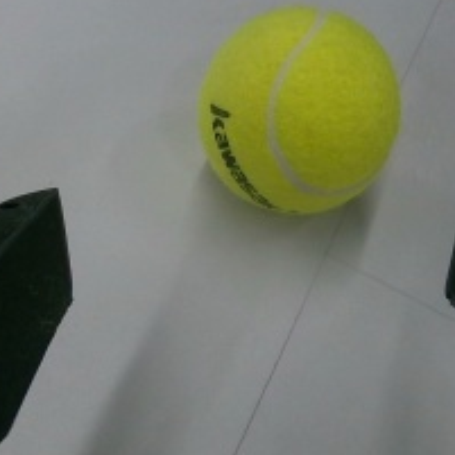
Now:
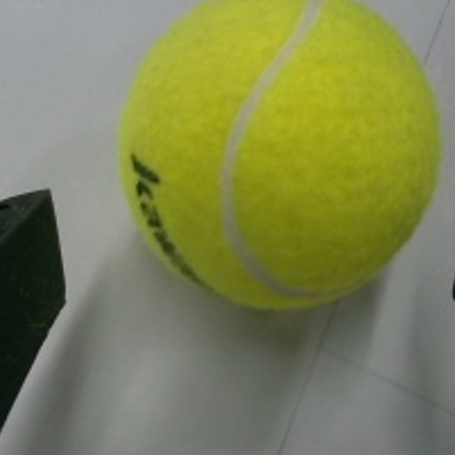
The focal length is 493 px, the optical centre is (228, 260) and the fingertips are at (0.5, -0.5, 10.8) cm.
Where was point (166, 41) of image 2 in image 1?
[233, 38]
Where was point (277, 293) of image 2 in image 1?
[298, 187]
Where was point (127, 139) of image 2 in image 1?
[208, 95]
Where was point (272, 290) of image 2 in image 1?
[295, 185]
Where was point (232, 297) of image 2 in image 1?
[267, 193]
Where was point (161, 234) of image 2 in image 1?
[227, 152]
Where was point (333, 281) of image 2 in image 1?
[334, 179]
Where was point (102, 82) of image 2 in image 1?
[173, 82]
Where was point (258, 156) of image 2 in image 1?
[289, 95]
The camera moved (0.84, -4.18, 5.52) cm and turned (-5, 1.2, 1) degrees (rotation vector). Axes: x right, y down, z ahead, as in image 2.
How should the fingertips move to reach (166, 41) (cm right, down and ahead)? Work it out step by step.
Match in image 1: (233, 38)
Lens distortion: small
Corrected for the turn = (233, 38) rotated by (5, -1.2, -1) degrees = (218, -16)
Parallax in y = -16 - 41 = -57 px
Pixels from centre = -16 - 260 = -276 px
Depth = (focal length * move down - pixels from centre * move ahead) / parallax = (493 * (-4.18) - (-276) * 5.52) / (-57) = (-2060.74 - (-1523.52)) / (-57) = -537.22 / (-57) = 9.4 cm
Right of the camera = (x - centre x) * depth / focal length = (166 - 228) * 9.4 / 493 = -1.2 cm
Down from the camera = (y - centre y) * depth / focal length = (41 - 260) * 9.4 / 493 = -4.2 cm
Offset = (right, down, depth) - fingertips = (-1.2, -4.2, 9.4) - (0.5, -0.5, 10.8) = (-1.7, -3.7, -1.4) cm
If I closed now, would that point be between the fingertips? no
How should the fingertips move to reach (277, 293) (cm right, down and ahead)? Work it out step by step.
Match in image 1: (298, 187)
Lens distortion: small
Corrected for the turn = (298, 187) rotated by (5, -1.2, -1) degrees = (287, 141)
Parallax in y = 141 - 293 = -152 px
Pixels from centre = 141 - 260 = -119 px
Depth = (focal length * move down - pixels from centre * move ahead) / parallax = (493 * (-4.18) - (-119) * 5.52) / (-152) = (-2060.74 - (-656.88)) / (-152) = -1403.86 / (-152) = 9.2 cm
Right of the camera = (x - centre x) * depth / focal length = (277 - 228) * 9.2 / 493 = 0.9 cm
Down from the camera = (y - centre y) * depth / focal length = (293 - 260) * 9.2 / 493 = 0.6 cm
Offset = (right, down, depth) - fingertips = (0.9, 0.6, 9.2) - (0.5, -0.5, 10.8) = (0.4, 1.1, -1.6) cm
If I closed now, would that point be between the fingertips? yes
